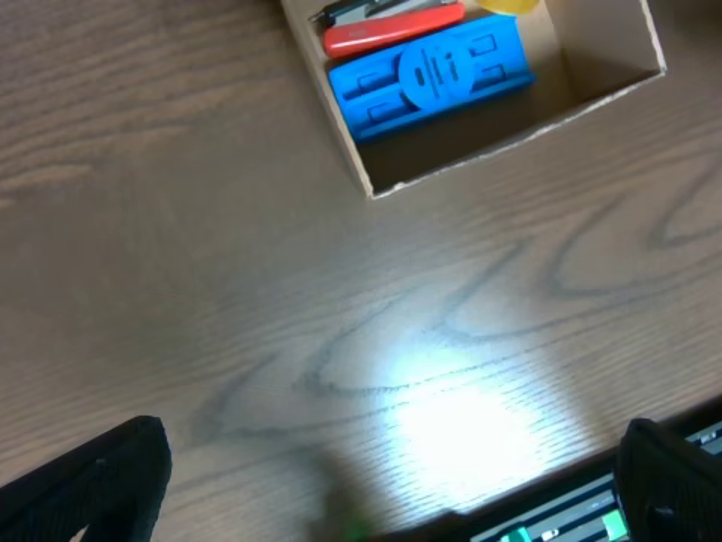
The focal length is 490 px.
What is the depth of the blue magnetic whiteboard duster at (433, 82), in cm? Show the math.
Real span ≈ 5.1 cm
Endpoints: (418, 39), (443, 110)
Apparent span = √((443 − 418)² + (110 − 39)²) = 75 px
Distance = focal length × real span / apparent span = 490 × 5.1 / 75 = 33.3 cm
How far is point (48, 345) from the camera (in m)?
0.368
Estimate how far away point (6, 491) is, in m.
0.064
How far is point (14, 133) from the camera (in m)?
0.346
